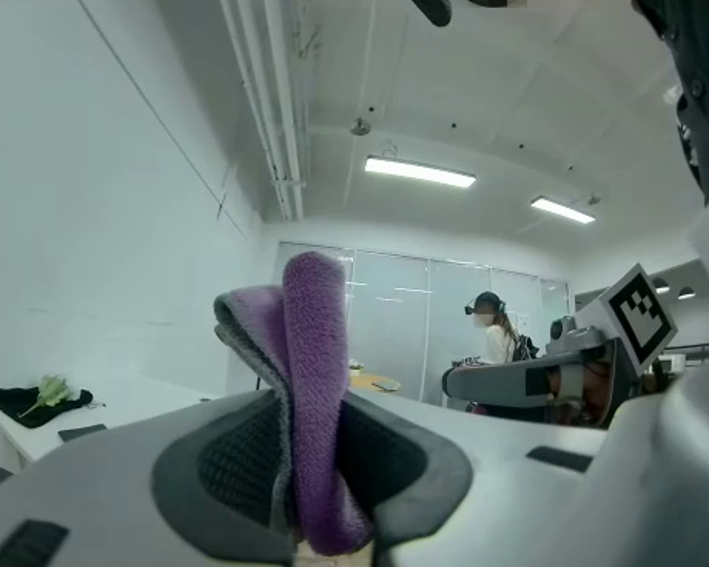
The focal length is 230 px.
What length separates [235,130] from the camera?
1.661 meters

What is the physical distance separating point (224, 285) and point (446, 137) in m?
3.061

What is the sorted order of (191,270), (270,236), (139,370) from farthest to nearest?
(270,236) → (191,270) → (139,370)

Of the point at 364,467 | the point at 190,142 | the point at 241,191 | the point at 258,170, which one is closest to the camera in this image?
the point at 364,467

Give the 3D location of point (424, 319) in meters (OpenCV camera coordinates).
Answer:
(0.950, 0.485, 3.155)

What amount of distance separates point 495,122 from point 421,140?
0.906 meters

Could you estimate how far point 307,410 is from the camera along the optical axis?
0.088m

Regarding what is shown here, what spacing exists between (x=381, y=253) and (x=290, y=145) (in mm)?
1845

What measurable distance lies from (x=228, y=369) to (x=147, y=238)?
6.498ft

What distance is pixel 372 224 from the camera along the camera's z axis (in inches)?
125.85

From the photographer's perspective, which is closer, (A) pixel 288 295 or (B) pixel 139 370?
(A) pixel 288 295

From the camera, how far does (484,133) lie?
7.916 ft

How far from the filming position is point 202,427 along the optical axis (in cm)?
5.9

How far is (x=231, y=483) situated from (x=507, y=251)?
4330mm

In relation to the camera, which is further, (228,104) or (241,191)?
(241,191)

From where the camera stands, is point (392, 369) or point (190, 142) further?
point (392, 369)

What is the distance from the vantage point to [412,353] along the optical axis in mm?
3066

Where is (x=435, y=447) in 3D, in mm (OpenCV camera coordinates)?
(25, 47, 61)

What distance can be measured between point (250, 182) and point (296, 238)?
96.4cm

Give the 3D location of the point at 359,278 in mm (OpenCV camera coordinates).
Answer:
(74, -70, 3087)

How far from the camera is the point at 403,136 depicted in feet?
8.418

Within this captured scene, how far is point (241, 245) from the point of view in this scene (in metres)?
2.313

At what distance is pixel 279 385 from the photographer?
92 millimetres
